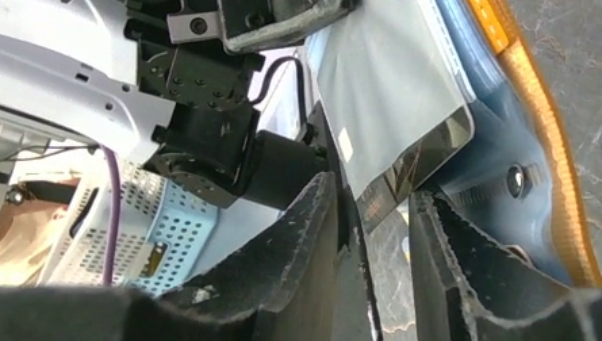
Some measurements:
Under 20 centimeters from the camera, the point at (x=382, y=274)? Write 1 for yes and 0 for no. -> 0
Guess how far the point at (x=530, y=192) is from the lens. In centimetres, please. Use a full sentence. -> The camera's distance to the point at (x=530, y=192) comes out to 9.8 centimeters.
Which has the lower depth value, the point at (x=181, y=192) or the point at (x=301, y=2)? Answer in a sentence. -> From the camera's viewpoint, the closer of the point at (x=181, y=192) and the point at (x=301, y=2) is the point at (x=301, y=2).
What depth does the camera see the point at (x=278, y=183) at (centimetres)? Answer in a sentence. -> The distance between the lens and the point at (x=278, y=183) is 49.9 centimeters.
